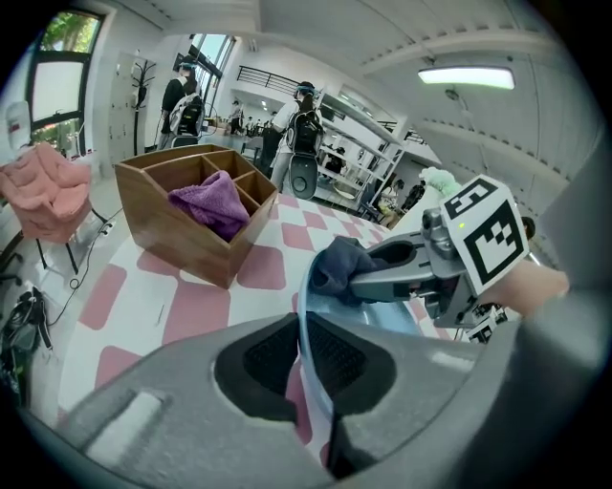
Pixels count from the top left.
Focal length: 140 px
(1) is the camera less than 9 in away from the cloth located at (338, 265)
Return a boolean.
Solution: True
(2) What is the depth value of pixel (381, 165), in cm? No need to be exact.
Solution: Pixel (381, 165) sits about 284 cm away.
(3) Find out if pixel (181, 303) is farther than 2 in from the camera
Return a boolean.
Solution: True
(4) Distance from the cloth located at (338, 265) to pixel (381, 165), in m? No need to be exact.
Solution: Somewhere around 3.68 m.
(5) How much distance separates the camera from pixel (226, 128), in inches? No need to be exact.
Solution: 149 in.
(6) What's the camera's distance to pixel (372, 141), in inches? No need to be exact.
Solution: Around 120 in.
